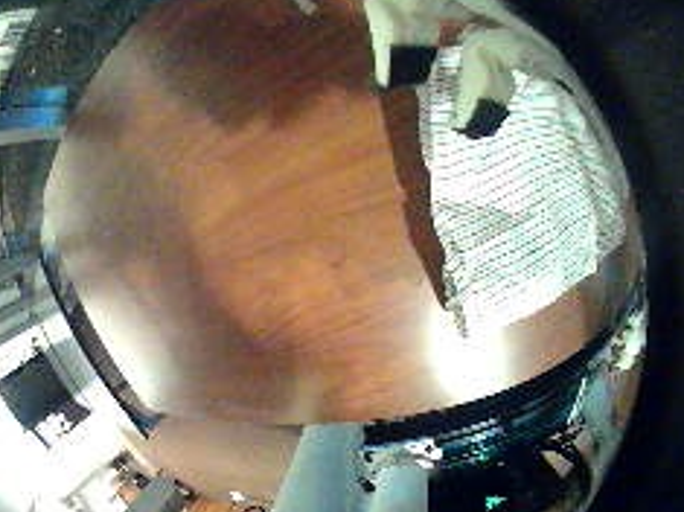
Operator: depth from camera for the spot at (336, 176)
Report lengths in inches. Format: JSON
Robot: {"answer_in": 6.6}
Operator: depth from camera for the spot at (315, 181)
Report lengths in inches. Format: JSON
Robot: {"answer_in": 6.7}
Operator: depth from camera for the spot at (225, 373)
Report lengths in inches. Format: JSON
Robot: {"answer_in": 8.8}
Operator: depth from camera for the spot at (68, 219)
Report lengths in inches. Format: JSON
Robot: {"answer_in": 7.6}
Operator: depth from camera for the spot at (193, 469)
Report lengths in inches. Format: JSON
Robot: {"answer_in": 68.3}
Operator: depth from camera for the spot at (344, 152)
Report lengths in inches. Format: JSON
Robot: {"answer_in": 6.5}
Operator: Camera distance of the spot at (152, 440)? Report lengths in inches. Format: JSON
Robot: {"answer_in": 68.1}
